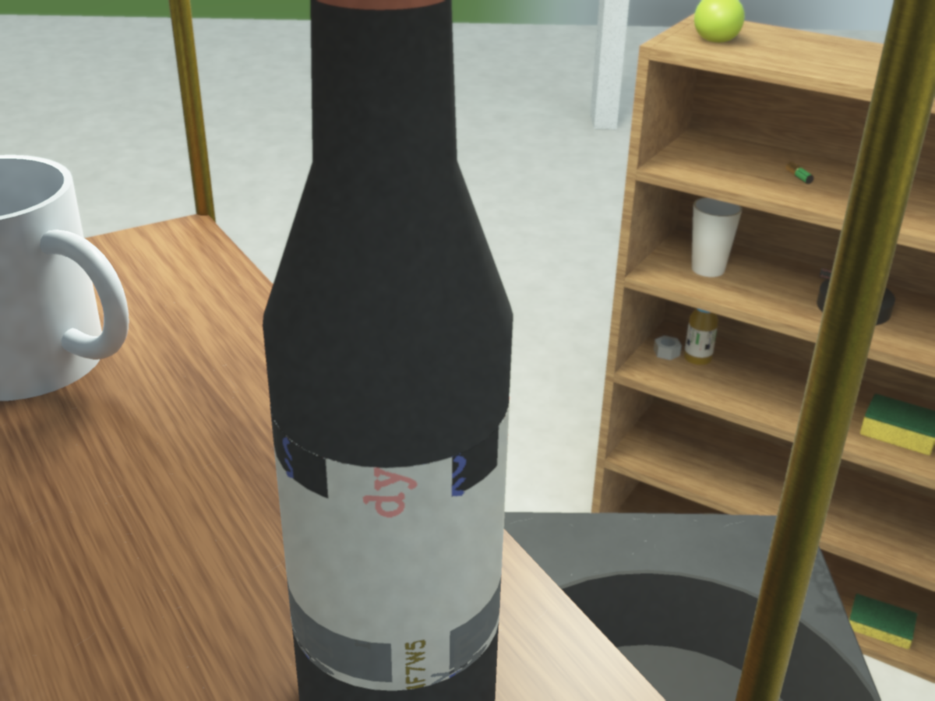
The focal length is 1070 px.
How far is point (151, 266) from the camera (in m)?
0.567
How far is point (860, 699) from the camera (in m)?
0.623
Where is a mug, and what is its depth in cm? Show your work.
Position in the image: (51, 283)
Edge pixels: (64, 167), (64, 386)
Span in the image = 386 - 167 = 219 px
Physical span ≈ 9.5 cm
Distance = focal length * physical span / span in the image = 1070 * 9.5 / 219 = 46.4 cm
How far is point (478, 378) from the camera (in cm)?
24.2
